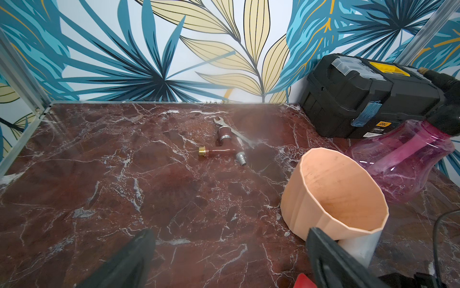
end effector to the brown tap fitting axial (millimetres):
285
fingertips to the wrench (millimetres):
364
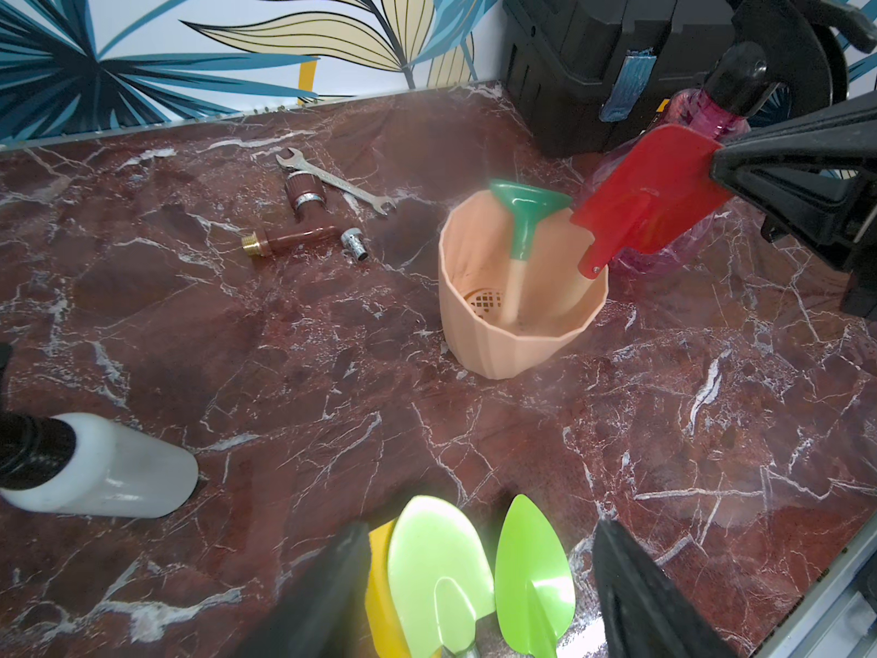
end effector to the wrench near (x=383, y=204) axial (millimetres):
390
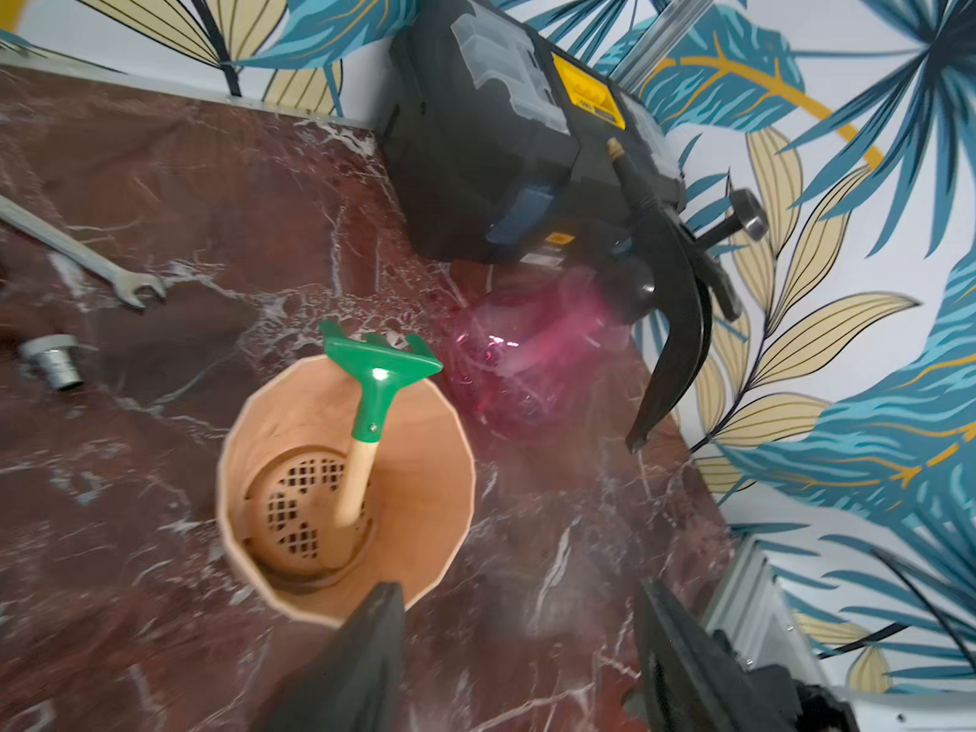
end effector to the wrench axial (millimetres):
219
